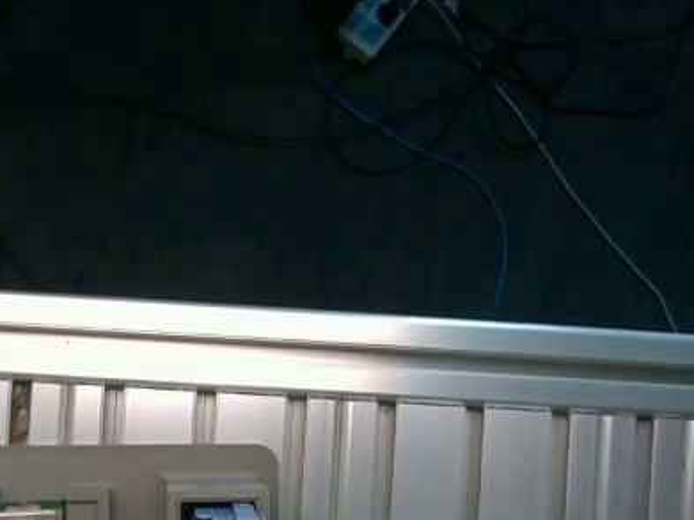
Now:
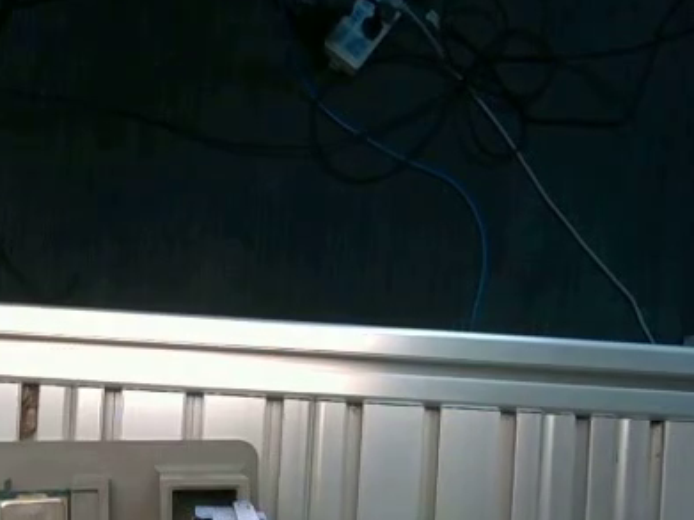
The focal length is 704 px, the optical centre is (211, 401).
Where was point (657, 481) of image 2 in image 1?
out of view
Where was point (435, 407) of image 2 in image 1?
[478, 407]
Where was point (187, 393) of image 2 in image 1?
[198, 391]
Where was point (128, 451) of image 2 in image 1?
[131, 457]
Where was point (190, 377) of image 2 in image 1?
[202, 373]
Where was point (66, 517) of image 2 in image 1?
out of view
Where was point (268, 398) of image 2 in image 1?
[290, 397]
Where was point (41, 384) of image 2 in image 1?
[34, 381]
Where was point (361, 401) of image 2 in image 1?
[394, 401]
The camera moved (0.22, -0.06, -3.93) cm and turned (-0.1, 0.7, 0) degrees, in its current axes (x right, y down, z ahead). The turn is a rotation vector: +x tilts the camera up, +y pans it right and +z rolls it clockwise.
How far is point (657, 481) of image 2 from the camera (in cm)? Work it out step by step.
Same point in image 1: out of view, so can't triangulate
Depth by eye: about 36.2 cm
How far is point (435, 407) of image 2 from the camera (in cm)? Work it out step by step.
Same point in image 1: (478, 407)
Lens distortion: small
Without the rotation = (478, 407) rotated by (0.1, -0.7, 0) degrees = (468, 406)
Parallax in x = 468 - 435 = 33 px
Pixels from centre = 468 - 211 = 257 px
Depth = (focal length * move right - pixels from centre * move ahead) / parallax = (704 * 0.22 - 257 * (-3.93)) / 33 = (154.88 - (-1010.01)) / 33 = 1164.89 / 33 = 35.3 cm
